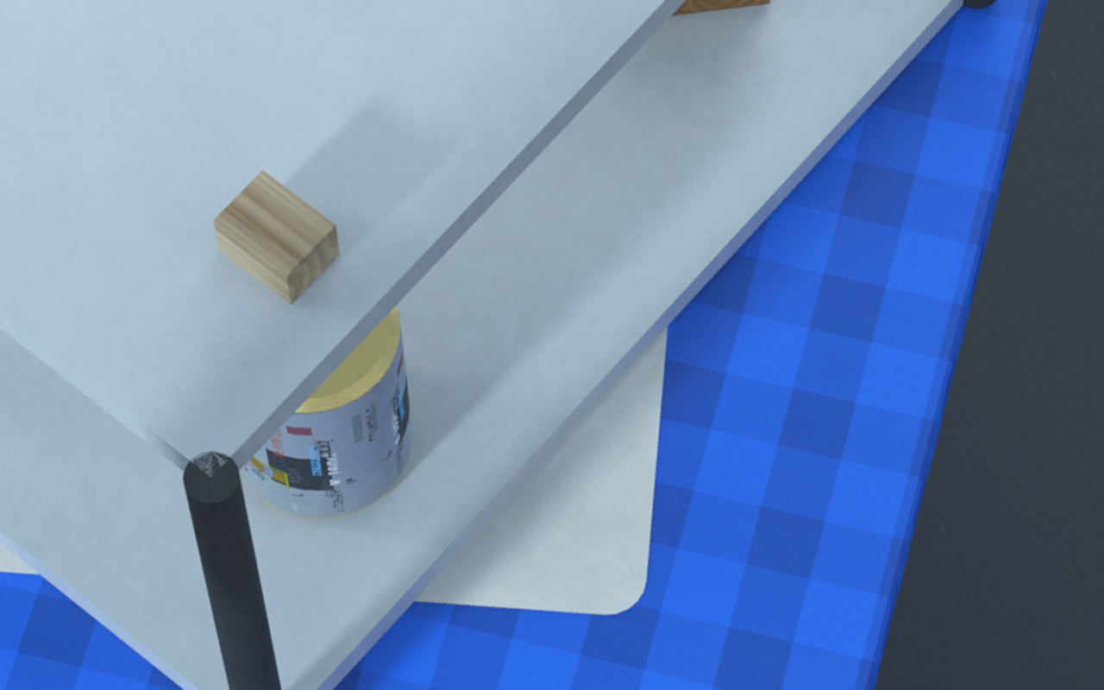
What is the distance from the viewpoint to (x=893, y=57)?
2.02 metres

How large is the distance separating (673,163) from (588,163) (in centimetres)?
3.6

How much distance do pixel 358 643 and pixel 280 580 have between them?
4.3cm

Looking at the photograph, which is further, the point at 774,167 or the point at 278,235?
the point at 774,167

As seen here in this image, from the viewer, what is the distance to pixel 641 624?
192.0 cm

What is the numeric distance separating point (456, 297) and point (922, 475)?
0.21 meters

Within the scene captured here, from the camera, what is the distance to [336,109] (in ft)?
5.62

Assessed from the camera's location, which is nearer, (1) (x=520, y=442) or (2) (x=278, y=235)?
(2) (x=278, y=235)

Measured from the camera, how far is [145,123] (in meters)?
1.71

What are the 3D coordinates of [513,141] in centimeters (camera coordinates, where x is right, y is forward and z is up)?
(-1.4, 170.6, 7.5)

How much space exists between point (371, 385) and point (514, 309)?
0.482 feet

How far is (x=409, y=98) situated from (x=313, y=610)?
0.28m

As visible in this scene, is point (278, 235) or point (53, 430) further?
point (53, 430)

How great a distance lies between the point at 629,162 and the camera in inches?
78.58

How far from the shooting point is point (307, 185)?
170.0 centimetres

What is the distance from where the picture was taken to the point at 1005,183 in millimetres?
2911

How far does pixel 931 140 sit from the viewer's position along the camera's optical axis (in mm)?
2017

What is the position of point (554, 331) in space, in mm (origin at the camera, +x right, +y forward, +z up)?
(1, 1961, 6)

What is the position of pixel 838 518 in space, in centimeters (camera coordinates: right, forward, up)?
(11.9, 193.9, -7.2)

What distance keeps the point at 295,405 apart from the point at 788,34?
1.407 ft

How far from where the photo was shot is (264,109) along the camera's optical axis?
171.4 centimetres
